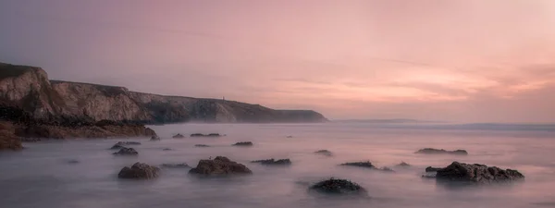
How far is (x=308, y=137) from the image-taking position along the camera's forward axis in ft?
170

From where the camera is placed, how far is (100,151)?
1013 inches

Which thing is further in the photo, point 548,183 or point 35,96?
point 35,96

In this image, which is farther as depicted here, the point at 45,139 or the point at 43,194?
the point at 45,139

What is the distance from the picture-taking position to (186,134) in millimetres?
52344

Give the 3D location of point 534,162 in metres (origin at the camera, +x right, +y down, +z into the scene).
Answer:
(13.19, 3.00, 23.03)

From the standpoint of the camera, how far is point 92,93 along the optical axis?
70.2 meters

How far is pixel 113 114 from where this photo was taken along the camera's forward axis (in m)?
73.2

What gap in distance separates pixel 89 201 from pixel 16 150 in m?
15.7

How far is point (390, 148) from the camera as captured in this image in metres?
33.7

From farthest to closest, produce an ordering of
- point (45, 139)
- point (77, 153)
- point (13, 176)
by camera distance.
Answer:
point (45, 139)
point (77, 153)
point (13, 176)

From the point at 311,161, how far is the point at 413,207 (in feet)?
37.3

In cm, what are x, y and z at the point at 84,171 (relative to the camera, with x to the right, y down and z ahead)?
(-740, 259, 1719)

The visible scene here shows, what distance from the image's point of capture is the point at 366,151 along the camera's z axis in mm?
30922

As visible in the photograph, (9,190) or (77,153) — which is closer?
(9,190)

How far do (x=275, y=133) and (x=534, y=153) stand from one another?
3685 centimetres

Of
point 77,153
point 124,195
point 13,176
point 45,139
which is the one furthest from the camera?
point 45,139

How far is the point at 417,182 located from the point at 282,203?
594 centimetres

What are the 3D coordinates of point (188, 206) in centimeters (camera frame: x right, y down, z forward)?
(-219, 252, 1102)

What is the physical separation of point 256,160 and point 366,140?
946 inches

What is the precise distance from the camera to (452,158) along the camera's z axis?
24.3 m

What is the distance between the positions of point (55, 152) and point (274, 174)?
14.1 m

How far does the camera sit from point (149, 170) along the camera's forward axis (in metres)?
15.1
